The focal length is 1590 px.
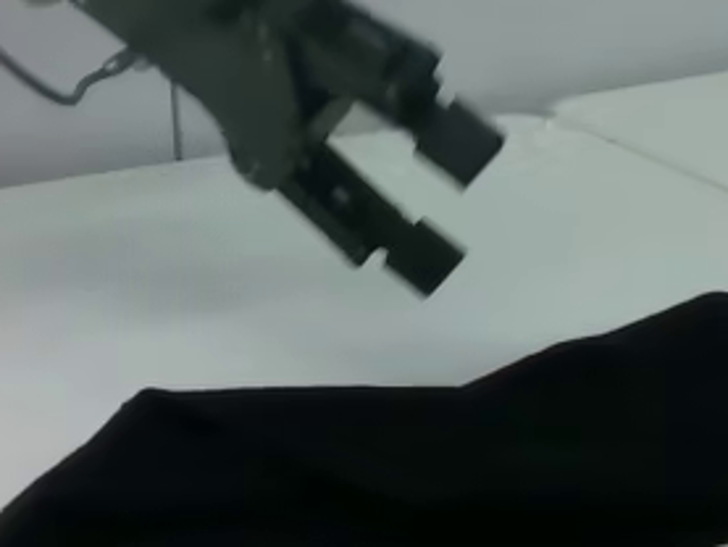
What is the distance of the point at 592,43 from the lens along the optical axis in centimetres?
94.2

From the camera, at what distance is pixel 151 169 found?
2.718 feet

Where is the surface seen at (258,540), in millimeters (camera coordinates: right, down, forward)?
(-29, 74, 457)

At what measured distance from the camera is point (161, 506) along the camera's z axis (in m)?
0.471

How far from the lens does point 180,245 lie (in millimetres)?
718

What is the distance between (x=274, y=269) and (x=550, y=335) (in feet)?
0.454

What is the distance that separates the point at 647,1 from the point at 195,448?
0.544 meters

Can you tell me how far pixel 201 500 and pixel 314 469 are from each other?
0.036 meters

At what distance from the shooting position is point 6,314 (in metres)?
0.652

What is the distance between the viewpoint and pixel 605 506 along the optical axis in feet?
1.539

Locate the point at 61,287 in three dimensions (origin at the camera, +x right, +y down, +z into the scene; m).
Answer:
(-0.126, 0.006, 0.675)

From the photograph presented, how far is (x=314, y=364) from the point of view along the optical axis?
58.7 cm

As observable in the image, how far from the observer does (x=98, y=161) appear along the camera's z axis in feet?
2.773

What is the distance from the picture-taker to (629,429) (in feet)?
1.679

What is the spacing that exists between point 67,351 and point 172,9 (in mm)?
164

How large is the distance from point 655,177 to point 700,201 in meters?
0.039

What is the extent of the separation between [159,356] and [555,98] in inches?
16.26

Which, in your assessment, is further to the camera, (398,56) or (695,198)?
(695,198)

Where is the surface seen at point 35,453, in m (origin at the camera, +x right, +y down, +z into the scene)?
(-0.107, 0.058, 0.536)
